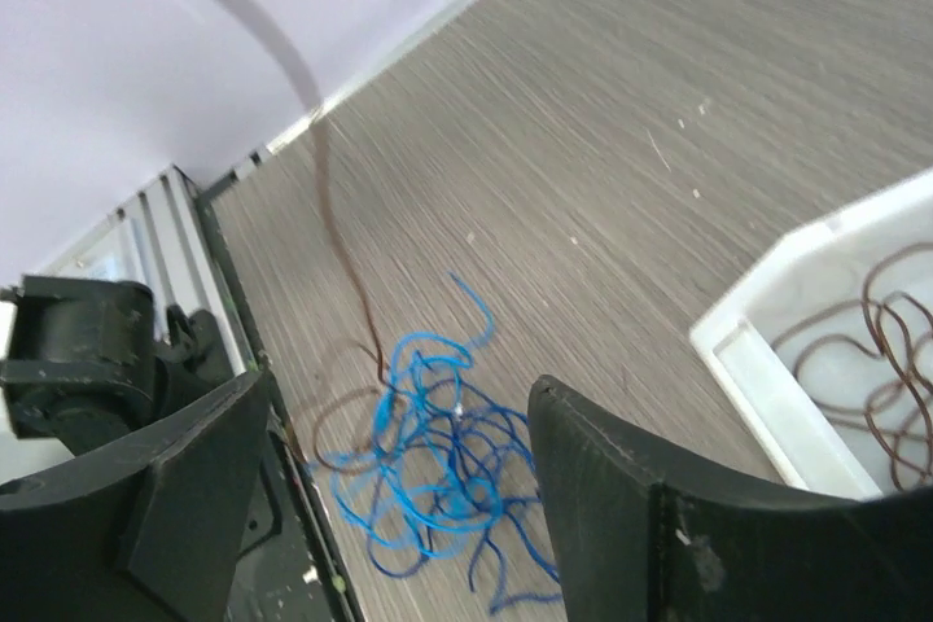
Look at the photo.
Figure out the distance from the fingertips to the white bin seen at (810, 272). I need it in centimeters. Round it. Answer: 19
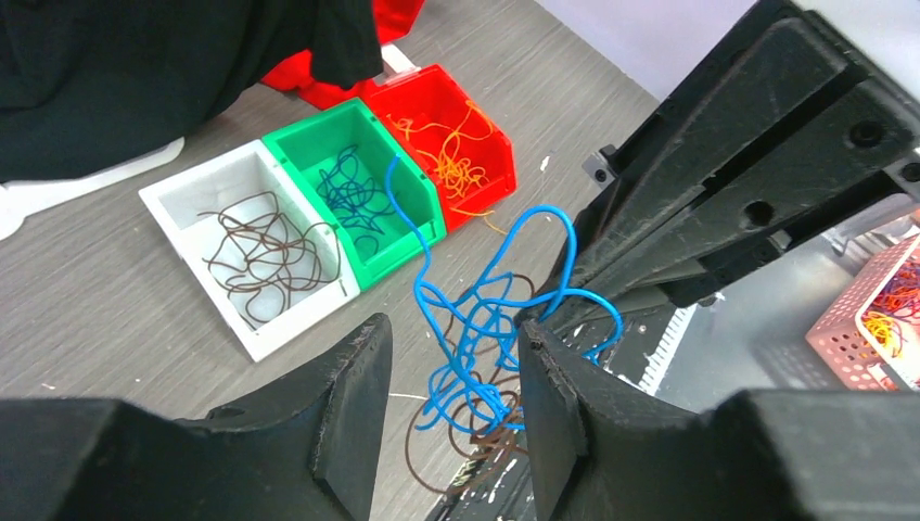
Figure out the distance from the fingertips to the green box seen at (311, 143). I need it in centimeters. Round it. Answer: 43
